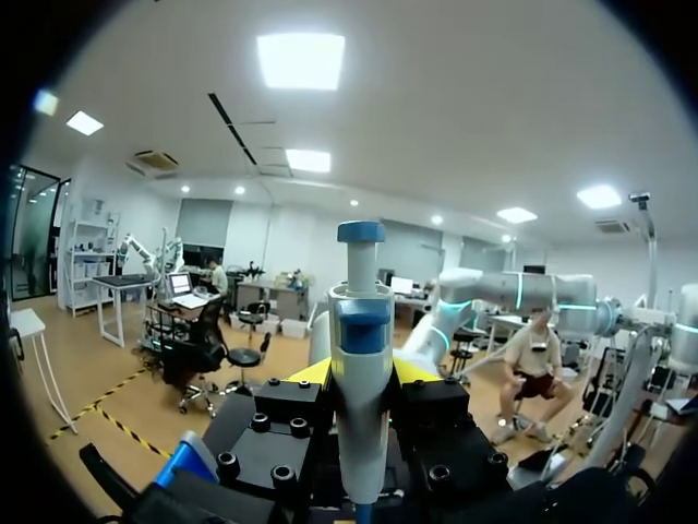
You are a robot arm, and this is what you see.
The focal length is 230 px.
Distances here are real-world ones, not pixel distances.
Euclidean the spot at pixel (368, 198)–the spot at pixel (370, 183)	0.5 m.
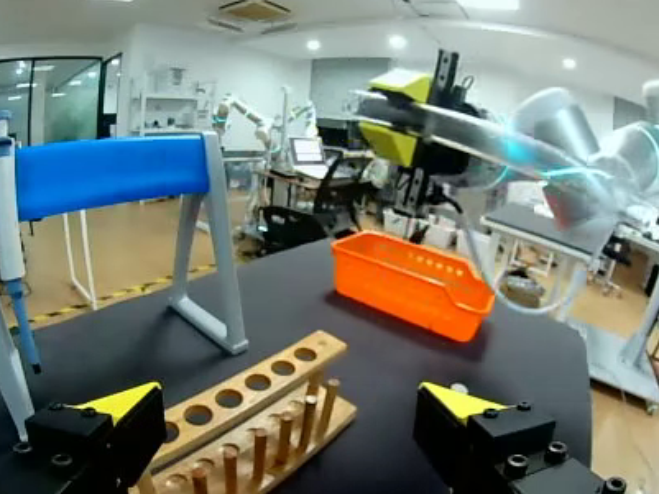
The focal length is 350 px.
Euclidean the spot at pixel (497, 242)–the spot at pixel (27, 53)	6.1 m.
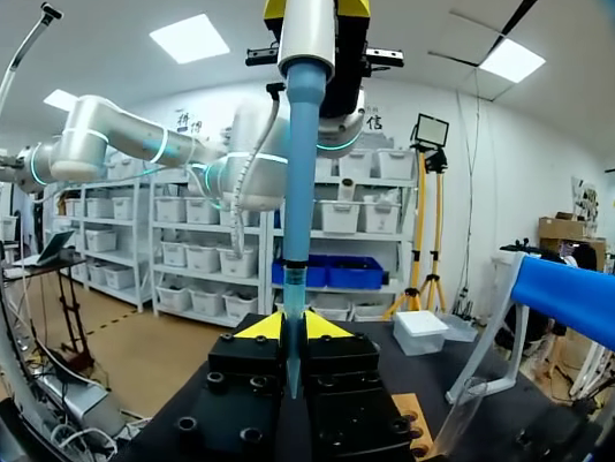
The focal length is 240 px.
Euclidean the spot at pixel (427, 285)–the spot at pixel (218, 37)	3.0 m.
